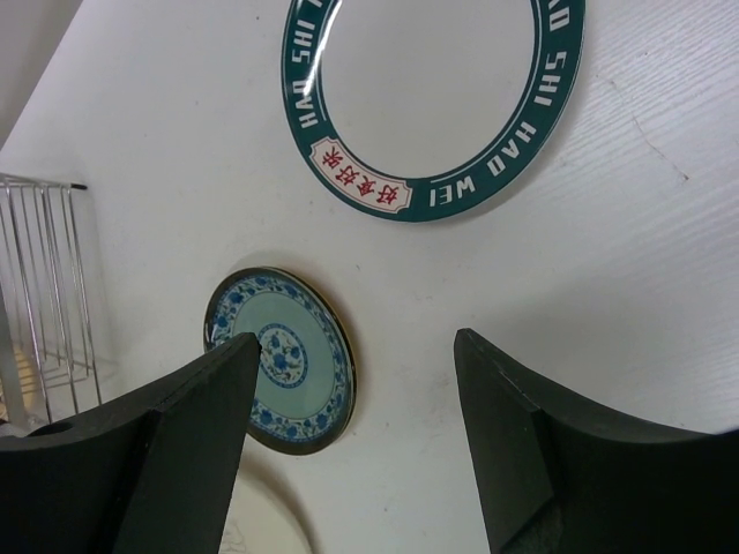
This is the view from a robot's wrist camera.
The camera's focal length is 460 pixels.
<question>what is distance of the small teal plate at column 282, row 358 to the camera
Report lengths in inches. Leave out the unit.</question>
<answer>14.2</answer>
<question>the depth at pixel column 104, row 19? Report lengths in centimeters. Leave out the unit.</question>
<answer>40.2</answer>
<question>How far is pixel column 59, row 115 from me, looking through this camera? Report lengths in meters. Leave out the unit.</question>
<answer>0.466</answer>
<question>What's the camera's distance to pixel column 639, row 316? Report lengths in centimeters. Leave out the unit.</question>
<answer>23.5</answer>
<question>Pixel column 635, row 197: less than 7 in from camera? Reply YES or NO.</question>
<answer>NO</answer>
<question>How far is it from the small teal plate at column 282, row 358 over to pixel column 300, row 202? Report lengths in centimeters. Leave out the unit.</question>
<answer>12.3</answer>
